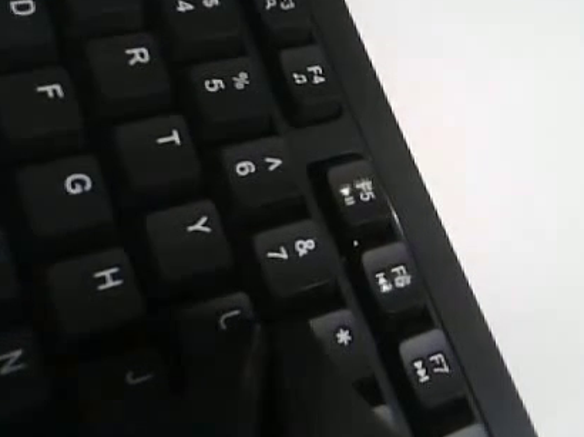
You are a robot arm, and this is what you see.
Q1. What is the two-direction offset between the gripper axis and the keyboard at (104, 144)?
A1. Shift 3.1 cm to the left and 3.8 cm up.

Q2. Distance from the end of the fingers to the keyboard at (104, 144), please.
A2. 5.9 cm, roughly.

